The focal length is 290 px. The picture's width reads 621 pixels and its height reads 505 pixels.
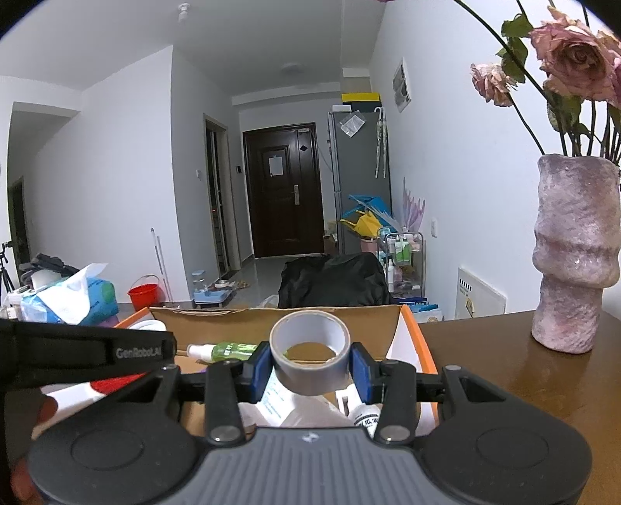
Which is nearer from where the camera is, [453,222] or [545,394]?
[545,394]

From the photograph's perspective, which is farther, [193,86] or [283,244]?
[283,244]

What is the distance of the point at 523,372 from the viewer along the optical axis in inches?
9.75

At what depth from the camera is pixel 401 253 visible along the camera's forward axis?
1.69m

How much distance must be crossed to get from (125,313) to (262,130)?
3.38 meters

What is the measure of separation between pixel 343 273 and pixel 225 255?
2669 mm

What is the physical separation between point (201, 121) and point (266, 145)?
1509mm

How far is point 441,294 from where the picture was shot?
1498 millimetres

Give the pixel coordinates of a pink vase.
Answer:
(574, 256)

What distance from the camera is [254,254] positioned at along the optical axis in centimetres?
474.5

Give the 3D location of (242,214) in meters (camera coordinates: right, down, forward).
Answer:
(-1.065, -1.020, 4.299)

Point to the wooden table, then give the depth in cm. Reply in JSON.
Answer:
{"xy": [504, 368], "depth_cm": 26.4}

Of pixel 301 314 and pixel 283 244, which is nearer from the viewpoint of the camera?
pixel 301 314

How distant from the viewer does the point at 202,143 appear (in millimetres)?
2910

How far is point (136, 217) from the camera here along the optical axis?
2.39m

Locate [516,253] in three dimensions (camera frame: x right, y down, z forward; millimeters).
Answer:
(654, -88, 755)

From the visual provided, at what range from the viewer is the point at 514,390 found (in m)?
0.23

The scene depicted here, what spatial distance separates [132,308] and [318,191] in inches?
124.22

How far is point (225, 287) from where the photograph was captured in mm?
2921
